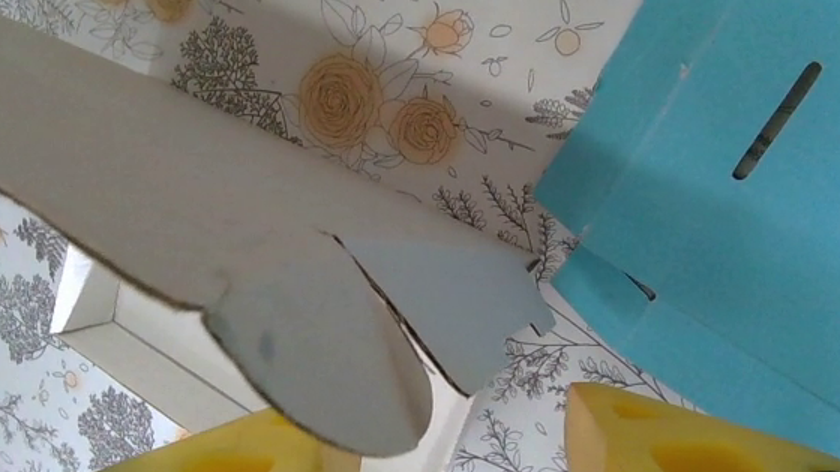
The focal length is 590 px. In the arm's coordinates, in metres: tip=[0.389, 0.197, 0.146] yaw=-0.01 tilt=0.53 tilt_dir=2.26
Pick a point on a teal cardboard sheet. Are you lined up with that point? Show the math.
Teal cardboard sheet: pixel (789, 271)
Spot straight below the gripper: (581, 272)
Offset right in the image ≈ 0.064 m
Offset up in the image ≈ 0.006 m
Image right, in the arm's axes = (cos(yaw), sin(yaw)) = (cos(-0.01), sin(-0.01)) = (1.000, -0.010)
Image up, in the arm's axes = (-sin(yaw), cos(yaw)) = (0.010, 1.000)
Move = offset right × image right + offset up × image up = 0.064 × (1.000, -0.010) + 0.006 × (0.010, 1.000) = (0.064, 0.005) m
New position = tip + move = (0.389, 0.197) + (0.064, 0.005) = (0.453, 0.202) m
Distance to move = √(0.064² + 0.005²) = 0.064 m
Lined up (within 0.02 m)? 0.064 ≥ 0.02, so no
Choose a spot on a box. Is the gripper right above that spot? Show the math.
Box: pixel (156, 349)
Spot straight below the gripper: (581, 272)
Offset right in the image ≈ -0.214 m
Offset up in the image ≈ -0.051 m
Image right, in the arm's axes = (cos(yaw), sin(yaw)) = (cos(-0.01), sin(-0.01)) = (1.000, -0.010)
Image up, in the arm's axes = (-sin(yaw), cos(yaw)) = (0.010, 1.000)
Move = offset right × image right + offset up × image up = -0.214 × (1.000, -0.010) + (-0.051) × (0.010, 1.000) = (-0.215, -0.049) m
New position = tip + move = (0.389, 0.197) + (-0.215, -0.049) = (0.174, 0.148) m
Distance to move = √((-0.215)² + (-0.049)²) = 0.221 m
Lined up (within 0.02 m)? 0.221 ≥ 0.02, so no
